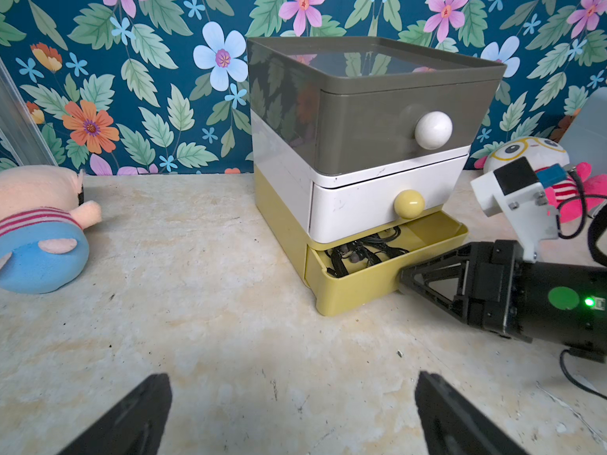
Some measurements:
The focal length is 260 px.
Query: Is the striped shirt at column 39, row 215 to your left, gripper-wise?
Result: yes
Query: From fingertips to the white drawer at column 348, row 210, what's the distance? Report lengths in cm. A rough figure will do. Leave out the unit.
Result: 18
Query: How far in front of the tool tip does the striped shirt at column 39, row 215 sit along the tool axis, ignoring sideways offset? Report lengths in cm. A rough figure will do. Leave out the unit.
Result: 20
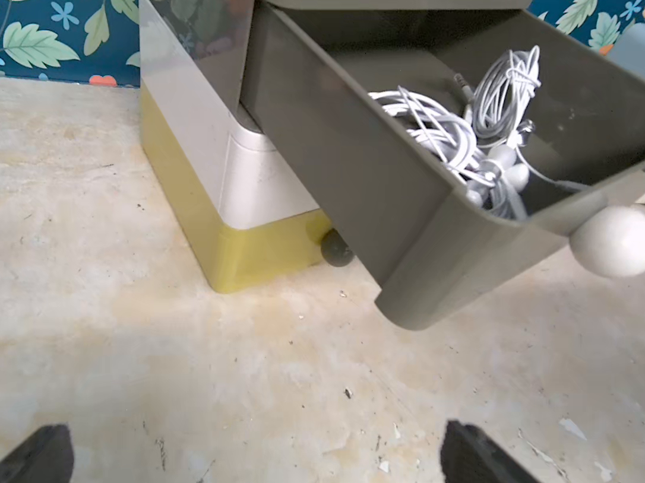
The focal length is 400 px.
Query: Is the white knob at column 617, row 242 to your left, gripper-wise?
Result: no
Query: From fingertips to the drawer at column 435, row 250, what's the distance? Report lengths in cm. A rough figure will do. Leave out the unit.
Result: 8
Query: How far in front of the tool tip does the white knob at column 617, row 242 sit along the tool axis, ignoring sideways offset? Report lengths in cm. A rough figure will do. Leave out the unit.
Result: 7
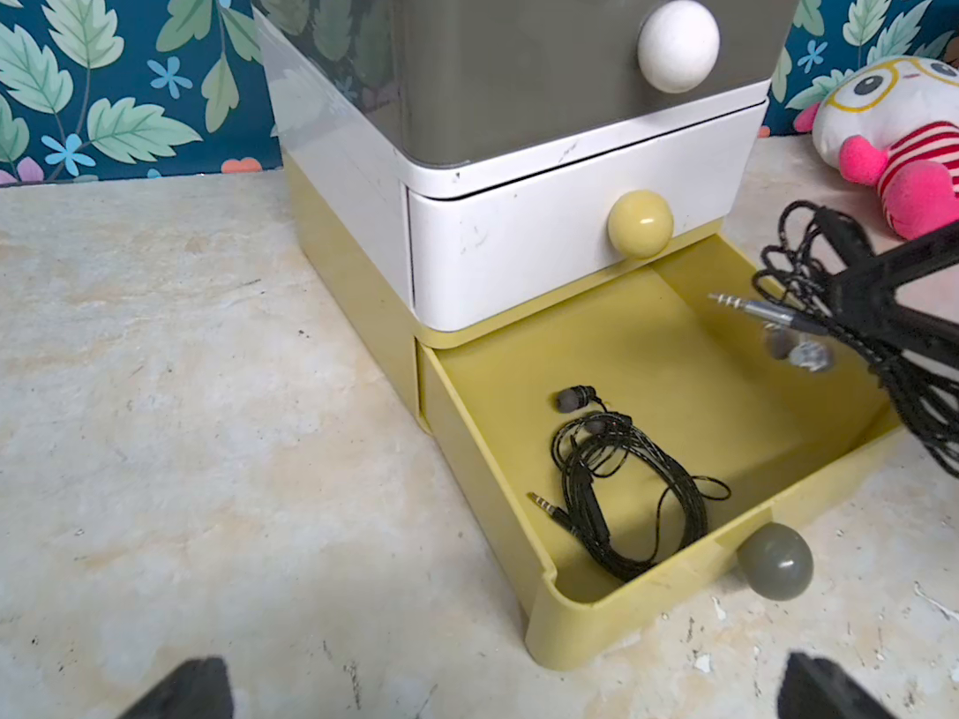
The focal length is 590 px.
Query: Is the bottom drawer at column 694, row 343 to your left, gripper-wise?
Result: no
Query: From fingertips to the white drawer at column 500, row 244, what's the distance? Report lengths in cm. A rough figure will do. Leave out the unit.
Result: 17
Query: How far in front of the tool tip does the bottom drawer at column 694, row 343 sit along the tool axis, ignoring sideways offset? Report lengths in cm. A rough figure will do. Leave out the unit.
Result: 27
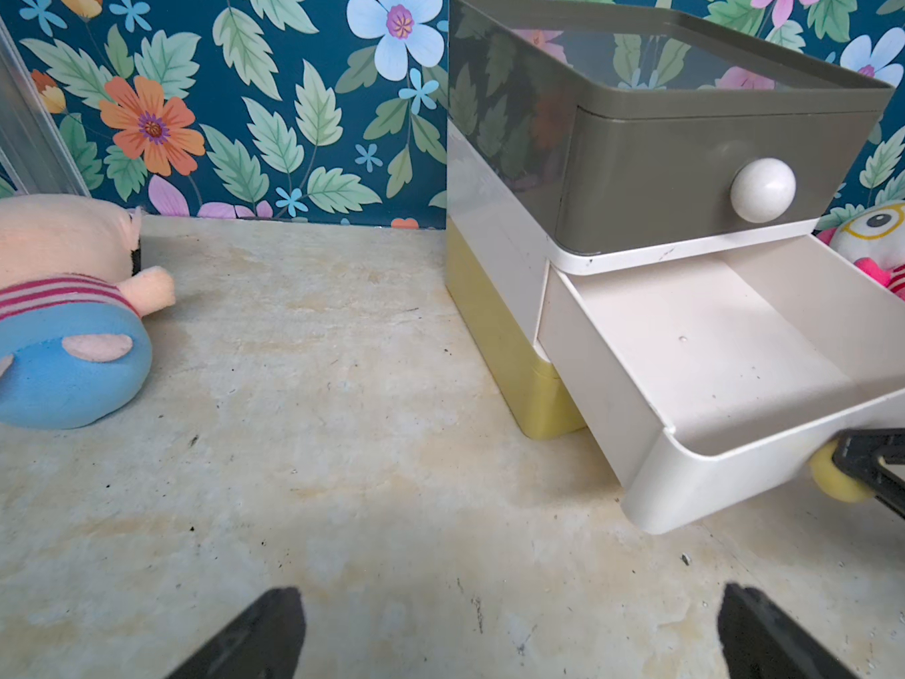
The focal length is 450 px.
Query: Is the plush pig at column 22, row 268 to your left, gripper-wise?
Result: yes
Query: From fingertips to the white knob at column 765, row 179, what's the distance? Report lengths in cm. A rough figure will do. Leave out the unit.
Result: 22
Query: How far in front of the tool tip does the drawer at column 721, row 357 sit along the tool axis, ignoring sideways offset? Report lengths in cm. A rough figure will do. Leave out the unit.
Result: 19
